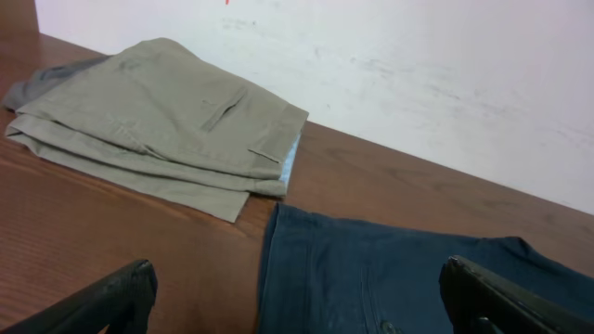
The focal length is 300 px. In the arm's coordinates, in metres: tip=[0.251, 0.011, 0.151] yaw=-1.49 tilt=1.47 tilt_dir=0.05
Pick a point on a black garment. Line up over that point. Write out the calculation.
Black garment: pixel (349, 270)
Spot straight below the gripper: below the image
Error right in the image ≈ 0.108 m
Error up in the image ≈ 0.149 m
Image right, in the arm's axes = (cos(yaw), sin(yaw)) = (cos(-1.49), sin(-1.49)) = (0.081, -0.997)
Image up, in the arm's axes = (-sin(yaw), cos(yaw)) = (0.997, 0.081)
Move = error right * image right + error up * image up = 0.108 * (0.081, -0.997) + 0.149 * (0.997, 0.081) = (0.157, -0.096) m
New position = tip + move = (0.251, 0.011) + (0.157, -0.096) = (0.408, -0.085) m
Length of the move = sqrt(0.157^2 + (-0.096)^2) = 0.184 m
Lined up already (within 0.02 m)? 0.184 >= 0.02, so no
